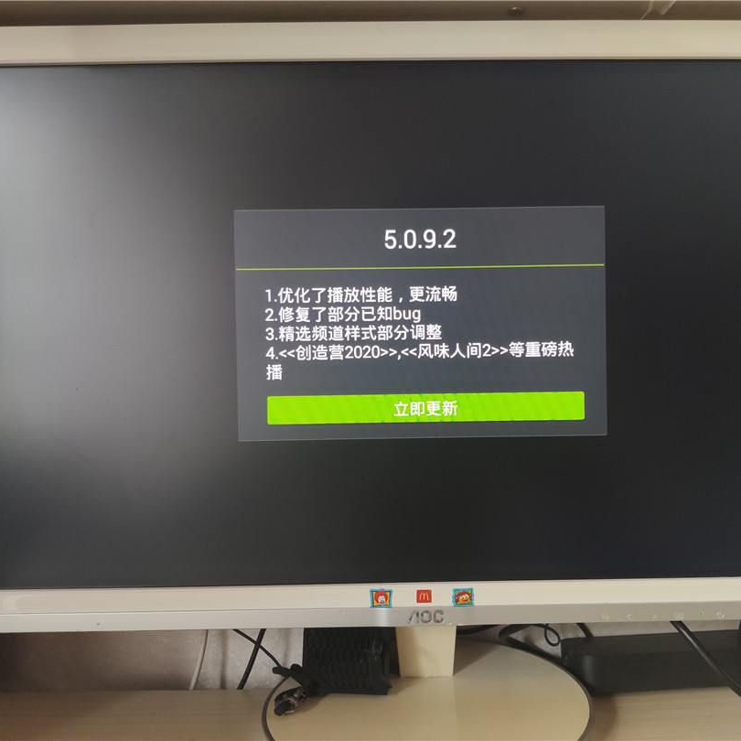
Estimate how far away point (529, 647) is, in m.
0.571
